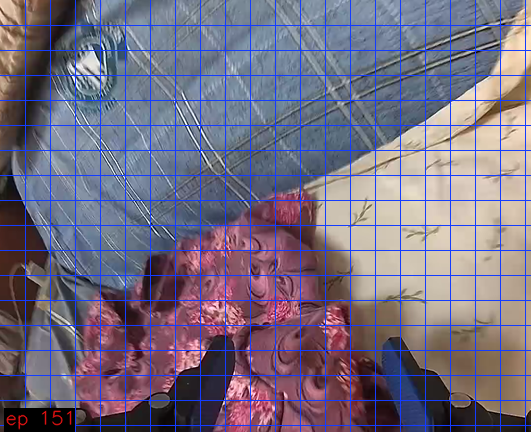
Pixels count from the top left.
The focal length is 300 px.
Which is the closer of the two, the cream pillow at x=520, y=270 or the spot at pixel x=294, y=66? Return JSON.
{"answer": "cream pillow at x=520, y=270"}

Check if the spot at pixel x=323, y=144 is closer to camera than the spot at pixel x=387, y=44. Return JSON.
{"answer": false}

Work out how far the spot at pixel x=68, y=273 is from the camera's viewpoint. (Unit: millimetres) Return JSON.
{"answer_mm": 575}

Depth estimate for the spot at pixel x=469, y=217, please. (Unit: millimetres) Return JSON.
{"answer_mm": 153}

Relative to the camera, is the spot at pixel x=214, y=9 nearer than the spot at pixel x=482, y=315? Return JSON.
{"answer": false}

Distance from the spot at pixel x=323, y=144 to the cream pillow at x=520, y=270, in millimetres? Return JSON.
{"answer_mm": 206}

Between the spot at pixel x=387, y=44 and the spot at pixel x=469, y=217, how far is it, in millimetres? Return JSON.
{"answer_mm": 157}

